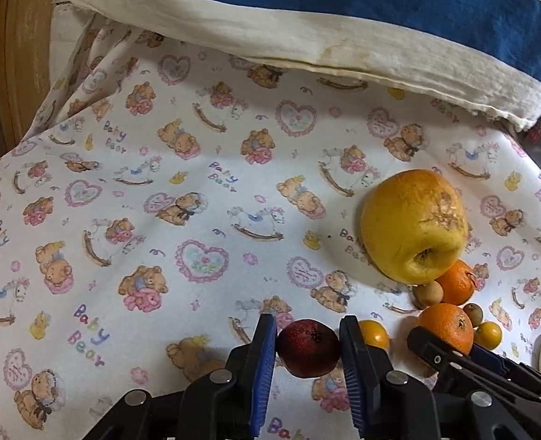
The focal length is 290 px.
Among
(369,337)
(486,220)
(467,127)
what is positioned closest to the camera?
(369,337)

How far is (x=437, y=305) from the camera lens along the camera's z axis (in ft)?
0.565

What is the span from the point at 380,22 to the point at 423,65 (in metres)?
0.038

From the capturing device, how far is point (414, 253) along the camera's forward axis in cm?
18.2

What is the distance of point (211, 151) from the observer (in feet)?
0.868

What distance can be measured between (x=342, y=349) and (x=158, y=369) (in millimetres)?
100

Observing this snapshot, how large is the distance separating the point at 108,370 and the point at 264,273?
4.76 inches

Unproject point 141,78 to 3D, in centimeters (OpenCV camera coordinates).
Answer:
(-13.2, -14.2, 24.0)

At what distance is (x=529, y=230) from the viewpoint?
0.196 m

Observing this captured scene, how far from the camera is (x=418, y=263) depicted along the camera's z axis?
0.626ft

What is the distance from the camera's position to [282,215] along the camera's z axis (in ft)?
0.786

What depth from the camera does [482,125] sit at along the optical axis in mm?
178

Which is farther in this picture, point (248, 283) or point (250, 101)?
point (250, 101)

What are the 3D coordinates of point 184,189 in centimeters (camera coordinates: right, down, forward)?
(-7.2, -2.6, 23.2)

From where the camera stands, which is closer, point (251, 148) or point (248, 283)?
point (248, 283)

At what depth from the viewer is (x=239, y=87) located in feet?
0.770

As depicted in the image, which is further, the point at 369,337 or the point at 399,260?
the point at 399,260

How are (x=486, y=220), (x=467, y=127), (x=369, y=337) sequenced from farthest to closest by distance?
(x=486, y=220) > (x=467, y=127) > (x=369, y=337)

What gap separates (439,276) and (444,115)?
0.435 ft

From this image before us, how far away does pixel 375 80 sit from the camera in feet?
0.518

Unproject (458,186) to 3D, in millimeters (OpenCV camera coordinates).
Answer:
(167, -34, 216)

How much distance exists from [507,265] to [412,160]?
6.51 inches

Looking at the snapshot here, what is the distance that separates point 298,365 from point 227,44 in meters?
0.181
